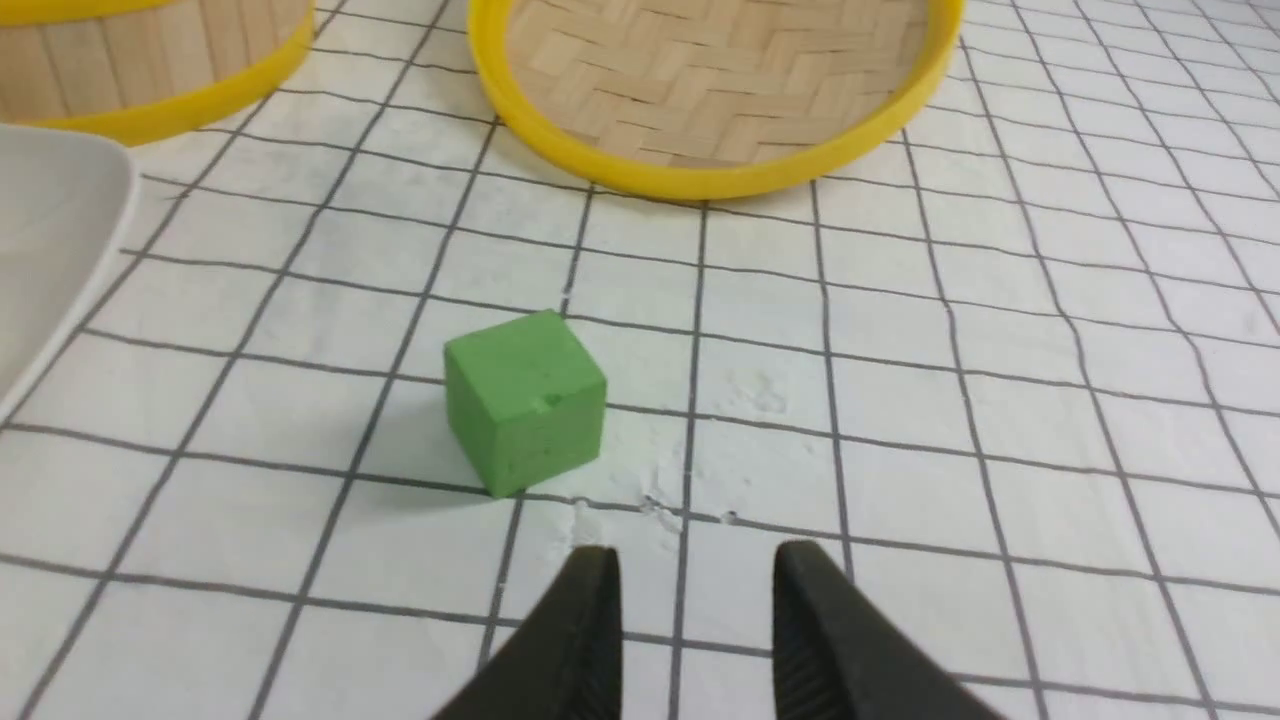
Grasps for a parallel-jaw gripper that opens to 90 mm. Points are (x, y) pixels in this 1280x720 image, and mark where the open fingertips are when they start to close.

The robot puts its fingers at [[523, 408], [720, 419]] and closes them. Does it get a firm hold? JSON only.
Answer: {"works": false, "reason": "finger_hits_object"}

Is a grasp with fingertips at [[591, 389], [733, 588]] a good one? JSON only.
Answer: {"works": false, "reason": "finger_hits_object"}

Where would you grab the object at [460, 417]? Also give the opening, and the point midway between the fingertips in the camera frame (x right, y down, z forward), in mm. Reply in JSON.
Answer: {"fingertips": [[416, 421], [622, 432]], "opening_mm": 60, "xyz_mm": [-40, 15, 266]}

